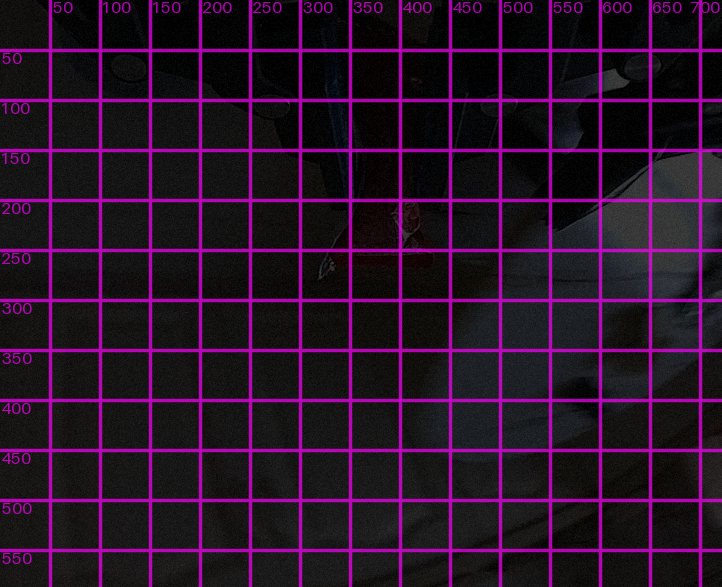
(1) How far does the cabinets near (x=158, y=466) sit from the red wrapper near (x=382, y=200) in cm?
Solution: ~71.9 cm
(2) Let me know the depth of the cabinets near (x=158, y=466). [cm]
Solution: Around 67.7 cm.
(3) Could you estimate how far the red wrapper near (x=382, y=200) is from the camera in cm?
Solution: Maybe 11.7 cm.
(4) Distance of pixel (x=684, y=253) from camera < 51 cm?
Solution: Yes.
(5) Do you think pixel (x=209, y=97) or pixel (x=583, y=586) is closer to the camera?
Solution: Going with pixel (x=209, y=97).
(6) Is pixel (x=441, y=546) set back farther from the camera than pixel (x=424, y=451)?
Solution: No.
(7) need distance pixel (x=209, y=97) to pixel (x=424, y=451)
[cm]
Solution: Best guess: 79.0 cm.
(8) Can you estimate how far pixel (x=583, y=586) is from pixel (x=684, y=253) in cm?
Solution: Straight line: 160.5 cm.
